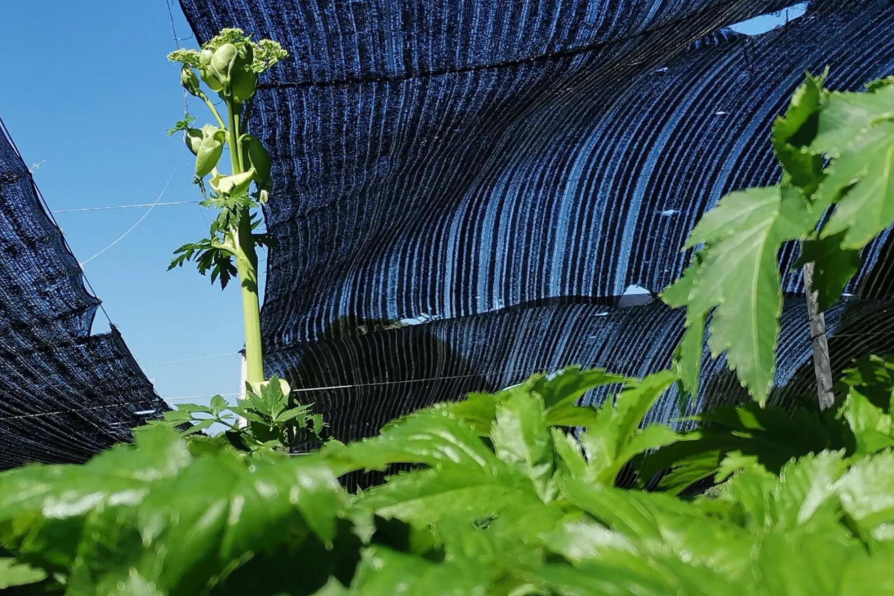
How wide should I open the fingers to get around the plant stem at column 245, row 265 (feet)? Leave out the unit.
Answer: 0.1
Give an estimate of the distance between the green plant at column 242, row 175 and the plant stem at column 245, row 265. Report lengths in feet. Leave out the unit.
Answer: 0.5
